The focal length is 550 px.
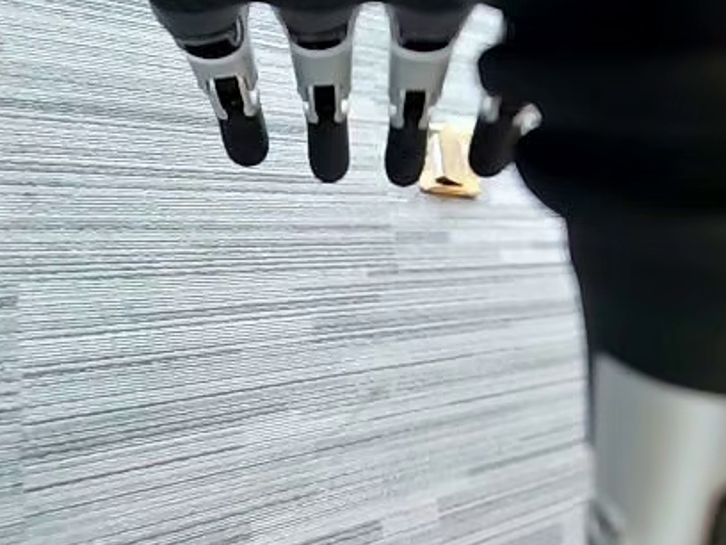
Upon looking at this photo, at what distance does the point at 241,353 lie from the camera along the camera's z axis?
620 mm

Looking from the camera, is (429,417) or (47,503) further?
(429,417)

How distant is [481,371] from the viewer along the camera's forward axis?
757 millimetres

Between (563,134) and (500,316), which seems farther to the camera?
(500,316)

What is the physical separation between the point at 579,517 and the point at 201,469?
548 millimetres

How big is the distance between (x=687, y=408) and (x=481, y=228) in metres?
0.742

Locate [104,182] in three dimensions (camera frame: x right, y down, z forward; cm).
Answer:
(-25.4, -8.9, 57.8)

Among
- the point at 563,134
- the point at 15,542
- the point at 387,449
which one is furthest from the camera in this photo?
the point at 387,449

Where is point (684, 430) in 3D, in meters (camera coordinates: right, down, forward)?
(0.041, 0.020, 0.069)

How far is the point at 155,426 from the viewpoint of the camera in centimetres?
57.3

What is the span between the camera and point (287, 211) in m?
0.664

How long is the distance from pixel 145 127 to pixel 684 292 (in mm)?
617

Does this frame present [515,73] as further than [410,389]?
No

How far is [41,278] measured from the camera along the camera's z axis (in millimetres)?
544

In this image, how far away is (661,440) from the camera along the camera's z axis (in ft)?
0.232

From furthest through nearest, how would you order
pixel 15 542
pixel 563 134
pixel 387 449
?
pixel 387 449, pixel 15 542, pixel 563 134

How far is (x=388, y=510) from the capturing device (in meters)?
0.668

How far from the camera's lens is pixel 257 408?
61.9 cm

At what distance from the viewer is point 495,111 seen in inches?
5.42

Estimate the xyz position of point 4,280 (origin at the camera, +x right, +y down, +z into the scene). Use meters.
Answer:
(-0.318, 0.007, 0.531)

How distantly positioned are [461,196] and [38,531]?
1.968ft

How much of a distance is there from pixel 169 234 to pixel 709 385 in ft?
1.936

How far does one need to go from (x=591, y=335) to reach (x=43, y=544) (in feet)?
1.928
